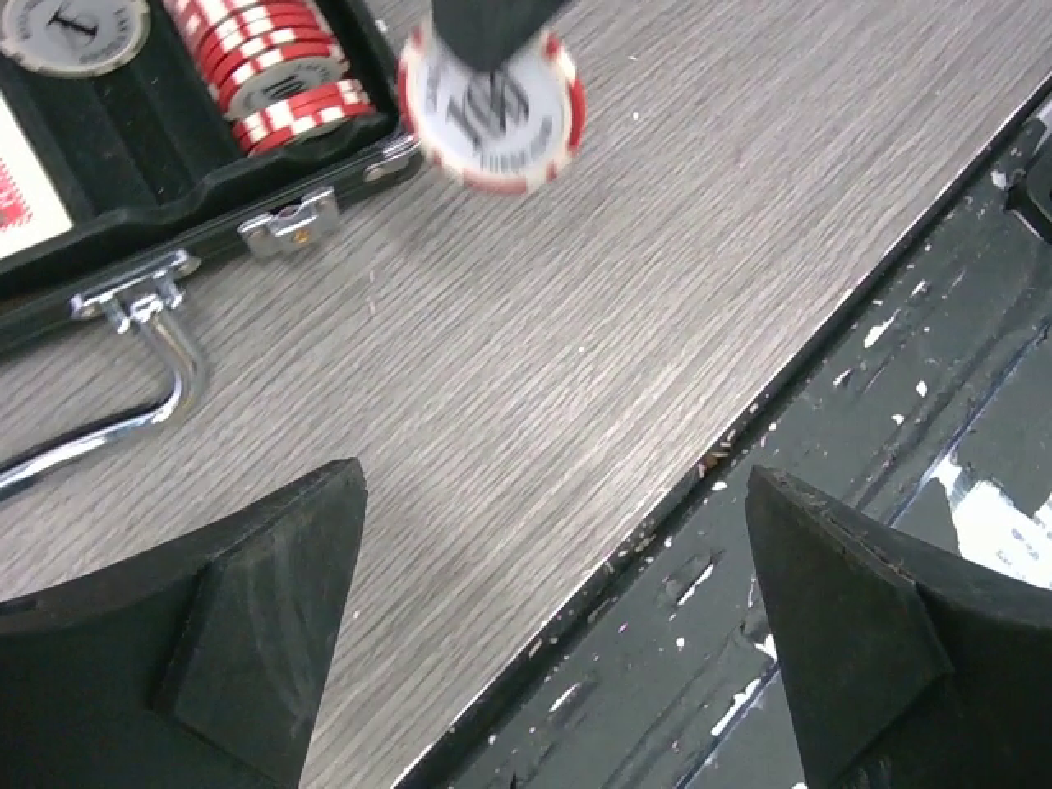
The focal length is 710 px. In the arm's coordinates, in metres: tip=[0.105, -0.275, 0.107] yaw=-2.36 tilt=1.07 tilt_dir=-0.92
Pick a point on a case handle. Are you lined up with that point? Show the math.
Case handle: pixel (137, 299)
Going straight down, the gripper lands at: (492, 499)
Offset right in the image ≈ -0.103 m
Offset up in the image ≈ 0.052 m
Image right, in the arm's axes = (cos(yaw), sin(yaw)) = (cos(-2.36), sin(-2.36)) = (-0.710, -0.704)
Image up, in the arm's axes = (-sin(yaw), cos(yaw)) = (0.704, -0.710)
Move = offset right · image right + offset up · image up = -0.103 · (-0.710, -0.704) + 0.052 · (0.704, -0.710) = (0.110, 0.036) m
Target = tip + move = (0.105, -0.275) + (0.110, 0.036) = (0.215, -0.239) m
Length of the move = √(0.110² + 0.036²) = 0.116 m
Lined up (within 0.02 m)? 0.116 ≥ 0.02, so no
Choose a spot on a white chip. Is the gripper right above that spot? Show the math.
White chip: pixel (74, 40)
Going straight down, the gripper lands at: (492, 499)
Offset right in the image ≈ -0.129 m
Offset up in the image ≈ 0.130 m
Image right, in the arm's axes = (cos(yaw), sin(yaw)) = (cos(-2.36), sin(-2.36)) = (-0.710, -0.704)
Image up, in the arm's axes = (-sin(yaw), cos(yaw)) = (0.704, -0.710)
Move = offset right · image right + offset up · image up = -0.129 · (-0.710, -0.704) + 0.130 · (0.704, -0.710) = (0.183, -0.001) m
Target = tip + move = (0.105, -0.275) + (0.183, -0.001) = (0.288, -0.276) m
Length of the move = √(0.183² + (-0.001)²) = 0.183 m
Lined up (within 0.02 m)? 0.183 ≥ 0.02, so no
